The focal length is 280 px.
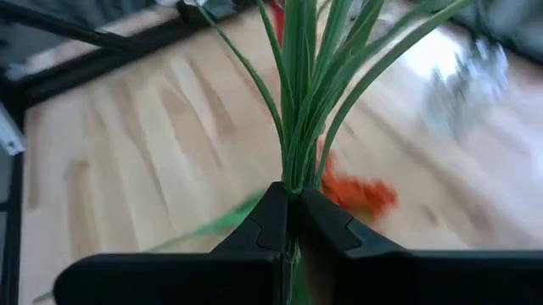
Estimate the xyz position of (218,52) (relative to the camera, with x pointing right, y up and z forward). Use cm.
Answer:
(-9.9, 18.8, 52.5)

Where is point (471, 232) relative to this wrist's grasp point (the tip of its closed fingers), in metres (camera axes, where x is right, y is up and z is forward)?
(0.197, -0.066, 0.173)

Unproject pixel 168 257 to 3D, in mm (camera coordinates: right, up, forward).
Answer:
(-13, -14, 36)

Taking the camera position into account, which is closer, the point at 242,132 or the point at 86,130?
the point at 242,132

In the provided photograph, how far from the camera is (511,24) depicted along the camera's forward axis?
42.5cm

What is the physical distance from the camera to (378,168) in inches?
13.36

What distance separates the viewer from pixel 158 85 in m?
0.498

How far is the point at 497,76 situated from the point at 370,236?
1.031ft

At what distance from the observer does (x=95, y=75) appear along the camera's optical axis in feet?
1.752

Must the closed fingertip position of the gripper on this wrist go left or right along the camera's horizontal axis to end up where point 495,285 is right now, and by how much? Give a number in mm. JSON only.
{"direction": "right", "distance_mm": 19}

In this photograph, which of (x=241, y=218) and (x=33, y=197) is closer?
(x=241, y=218)

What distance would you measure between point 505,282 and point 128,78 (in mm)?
595

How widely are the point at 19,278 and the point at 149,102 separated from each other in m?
0.293

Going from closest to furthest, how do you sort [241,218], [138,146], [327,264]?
[327,264] < [241,218] < [138,146]

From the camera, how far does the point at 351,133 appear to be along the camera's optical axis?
0.374 meters

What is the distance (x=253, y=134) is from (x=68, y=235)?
0.898 ft

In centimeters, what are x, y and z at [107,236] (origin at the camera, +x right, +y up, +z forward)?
(-20.3, -10.7, 34.1)

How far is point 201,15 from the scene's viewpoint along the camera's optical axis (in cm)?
56.3

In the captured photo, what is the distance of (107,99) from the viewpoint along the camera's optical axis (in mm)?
497

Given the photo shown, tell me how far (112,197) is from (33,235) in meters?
0.108

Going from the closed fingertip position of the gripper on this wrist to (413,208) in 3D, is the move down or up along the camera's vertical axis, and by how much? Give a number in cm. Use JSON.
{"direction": "down", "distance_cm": 4.6}

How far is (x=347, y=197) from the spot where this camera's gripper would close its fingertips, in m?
0.202

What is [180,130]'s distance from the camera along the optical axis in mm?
425

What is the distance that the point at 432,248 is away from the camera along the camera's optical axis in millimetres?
279

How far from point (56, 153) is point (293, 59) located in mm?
488

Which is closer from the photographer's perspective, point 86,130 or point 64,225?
point 64,225

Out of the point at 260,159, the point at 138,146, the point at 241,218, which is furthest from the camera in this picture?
the point at 138,146
